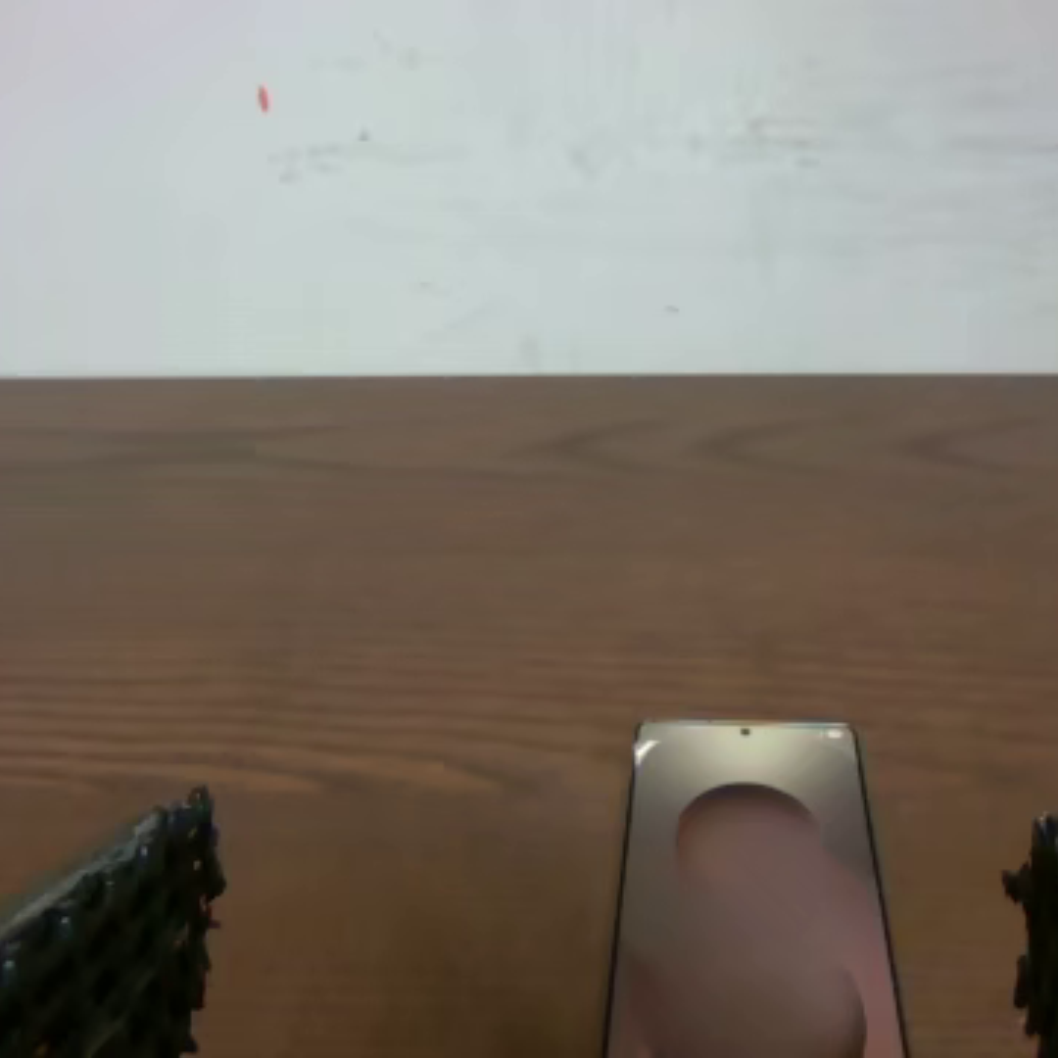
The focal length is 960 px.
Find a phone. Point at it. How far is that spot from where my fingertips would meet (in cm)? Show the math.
Where the fingertips would meet: at (630, 868), depth ≈ 9.5 cm
Phone: at (753, 944), depth ≈ 27.2 cm
Forward = object depth − fingertip depth = 27.2 − 9.5 = 17.7 cm
Right of the fingertips ≈ 3.3 cm
Down from the fingertips ≈ 8.5 cm
Total distance = √(forward² + right² + down²) = √(17.7² + 3.3² + 8.5²) = 19.9 cm
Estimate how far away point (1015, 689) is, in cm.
36.4
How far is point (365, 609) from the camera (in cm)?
40.6
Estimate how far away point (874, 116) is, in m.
0.534
